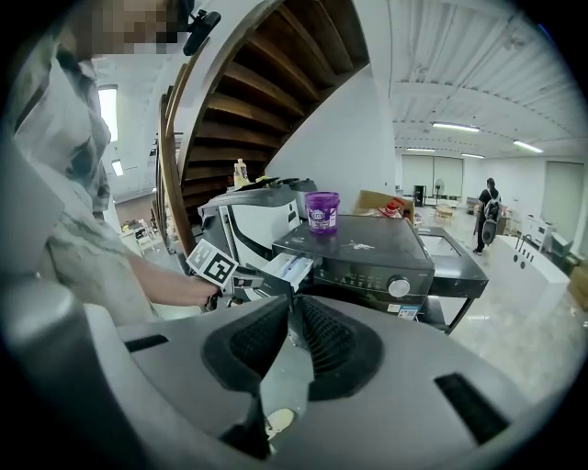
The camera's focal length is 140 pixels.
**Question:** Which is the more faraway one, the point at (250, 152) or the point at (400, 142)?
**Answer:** point at (400, 142)

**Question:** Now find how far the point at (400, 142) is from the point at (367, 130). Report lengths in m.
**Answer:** 4.28

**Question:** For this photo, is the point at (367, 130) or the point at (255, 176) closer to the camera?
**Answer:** point at (367, 130)

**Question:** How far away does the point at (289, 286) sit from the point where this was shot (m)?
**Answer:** 0.38

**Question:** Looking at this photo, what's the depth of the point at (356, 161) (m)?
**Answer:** 1.58

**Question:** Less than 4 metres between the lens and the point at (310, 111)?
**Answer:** yes

